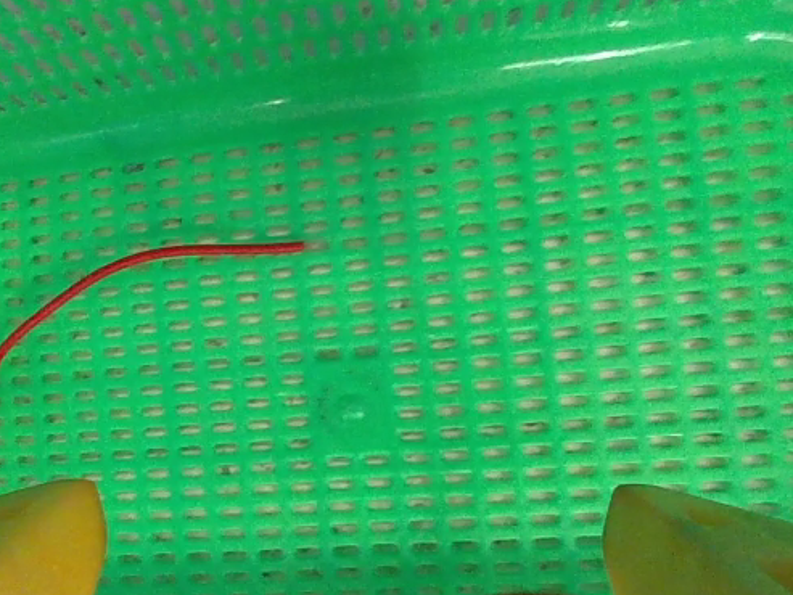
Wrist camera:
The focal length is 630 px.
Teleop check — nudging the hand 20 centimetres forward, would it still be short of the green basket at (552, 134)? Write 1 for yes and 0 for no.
0
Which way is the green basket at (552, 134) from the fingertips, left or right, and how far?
5.8 centimetres right
